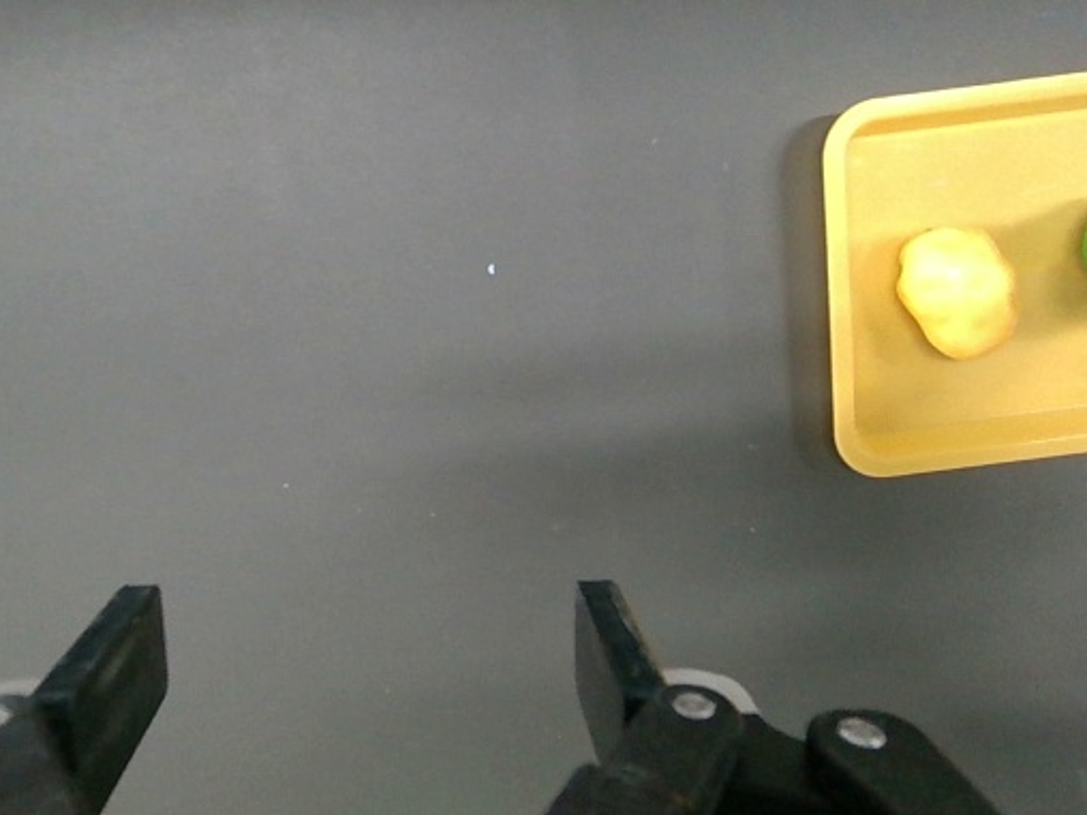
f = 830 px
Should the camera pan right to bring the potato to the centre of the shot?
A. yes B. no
A
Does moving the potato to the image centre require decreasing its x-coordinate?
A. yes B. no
A
